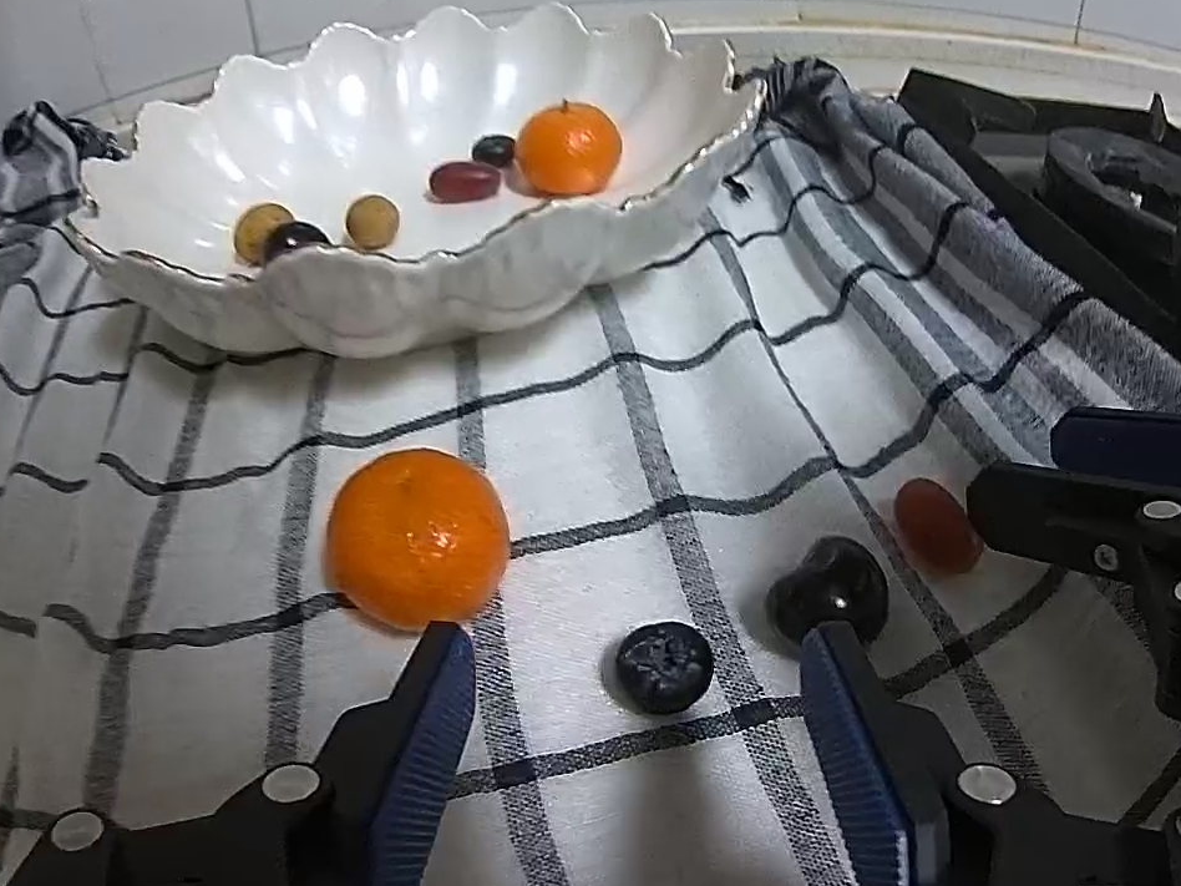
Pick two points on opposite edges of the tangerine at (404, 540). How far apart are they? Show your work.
True span ~ 4.4 cm
Endpoints: (325, 540), (510, 540)
Apparent span = 510 - 325 = 185 px
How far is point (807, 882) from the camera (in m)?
0.136
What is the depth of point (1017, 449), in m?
0.205
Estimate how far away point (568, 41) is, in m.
0.369
